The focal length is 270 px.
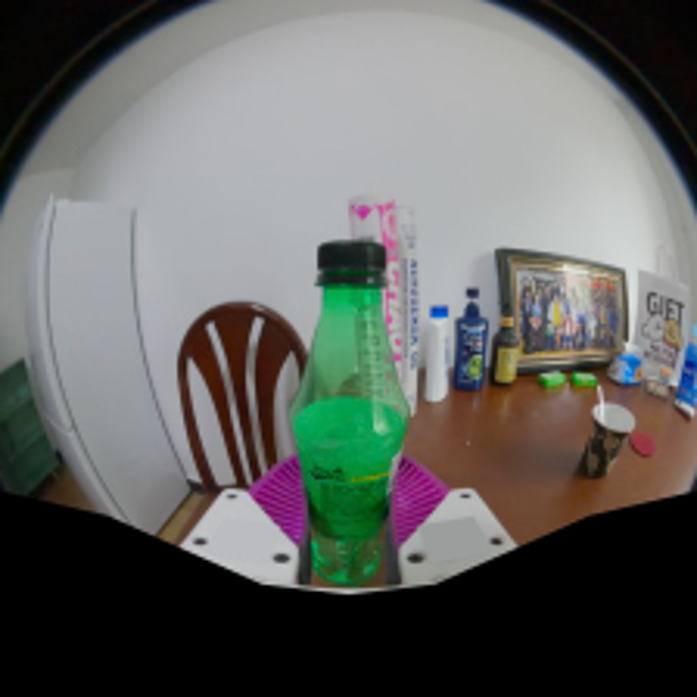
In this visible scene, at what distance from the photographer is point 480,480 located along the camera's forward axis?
0.32 metres

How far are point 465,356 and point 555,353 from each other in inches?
13.88

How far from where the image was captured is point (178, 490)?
3.528 ft

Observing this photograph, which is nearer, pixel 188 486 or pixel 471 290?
pixel 471 290

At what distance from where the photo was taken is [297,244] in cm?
75.5

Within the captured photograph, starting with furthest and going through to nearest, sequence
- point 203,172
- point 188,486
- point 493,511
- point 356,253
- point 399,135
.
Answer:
1. point 188,486
2. point 203,172
3. point 399,135
4. point 493,511
5. point 356,253

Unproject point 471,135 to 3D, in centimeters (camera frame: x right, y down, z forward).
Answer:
(38.6, -66.9, 58.4)

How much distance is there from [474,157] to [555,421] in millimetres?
757

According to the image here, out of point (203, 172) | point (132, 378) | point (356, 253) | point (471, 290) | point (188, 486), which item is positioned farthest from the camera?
point (188, 486)

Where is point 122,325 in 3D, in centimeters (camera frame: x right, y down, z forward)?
(-94.4, -9.4, 83.2)

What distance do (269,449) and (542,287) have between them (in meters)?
0.94

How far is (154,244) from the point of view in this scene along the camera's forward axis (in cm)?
81.0

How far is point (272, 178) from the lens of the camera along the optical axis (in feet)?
2.31

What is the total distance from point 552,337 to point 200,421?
4.312 ft

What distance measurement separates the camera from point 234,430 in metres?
0.76

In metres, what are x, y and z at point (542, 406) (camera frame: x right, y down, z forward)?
(0.435, 0.131, 0.484)

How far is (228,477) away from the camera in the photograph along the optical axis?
1063 mm

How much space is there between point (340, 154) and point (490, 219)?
48.3cm

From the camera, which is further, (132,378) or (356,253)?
(132,378)

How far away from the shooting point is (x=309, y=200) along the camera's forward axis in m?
0.71

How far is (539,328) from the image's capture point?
25.36 inches

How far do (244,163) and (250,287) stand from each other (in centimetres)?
43.6

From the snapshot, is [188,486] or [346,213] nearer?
[346,213]
